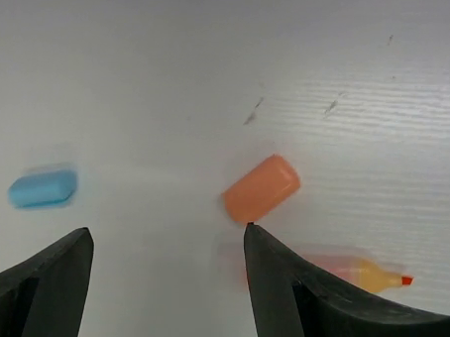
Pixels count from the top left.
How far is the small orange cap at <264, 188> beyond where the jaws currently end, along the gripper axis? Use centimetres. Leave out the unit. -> 5.4
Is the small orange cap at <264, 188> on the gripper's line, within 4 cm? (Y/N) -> N.
